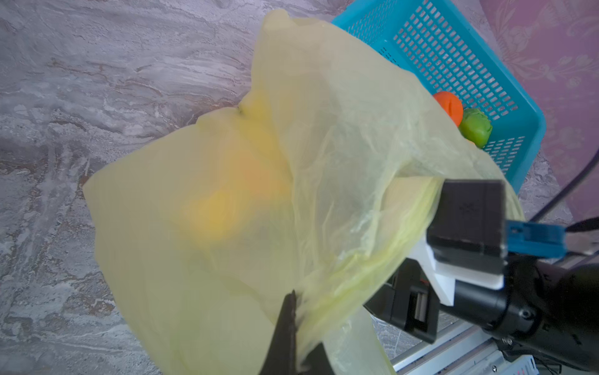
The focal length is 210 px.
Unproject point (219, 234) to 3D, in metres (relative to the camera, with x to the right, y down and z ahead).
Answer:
(-0.103, 0.063, 0.279)

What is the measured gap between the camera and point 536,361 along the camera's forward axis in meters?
0.383

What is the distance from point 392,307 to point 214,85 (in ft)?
1.164

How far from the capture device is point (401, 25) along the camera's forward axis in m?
0.424

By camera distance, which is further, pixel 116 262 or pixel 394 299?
pixel 116 262

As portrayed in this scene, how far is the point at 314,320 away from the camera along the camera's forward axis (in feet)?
0.250

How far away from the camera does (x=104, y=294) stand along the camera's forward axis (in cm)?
24.8

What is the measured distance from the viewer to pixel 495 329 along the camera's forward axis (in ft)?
0.478

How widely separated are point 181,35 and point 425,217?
0.418m

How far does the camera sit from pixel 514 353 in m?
0.365

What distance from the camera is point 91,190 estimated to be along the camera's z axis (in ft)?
0.850

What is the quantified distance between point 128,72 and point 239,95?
0.515ft

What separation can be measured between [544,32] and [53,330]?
3.504 ft

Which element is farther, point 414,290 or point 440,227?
point 414,290

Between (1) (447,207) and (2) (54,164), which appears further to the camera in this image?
(2) (54,164)

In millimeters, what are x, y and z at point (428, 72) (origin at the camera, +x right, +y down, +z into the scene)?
(274, -218, 440)

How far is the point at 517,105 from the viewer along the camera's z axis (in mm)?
379
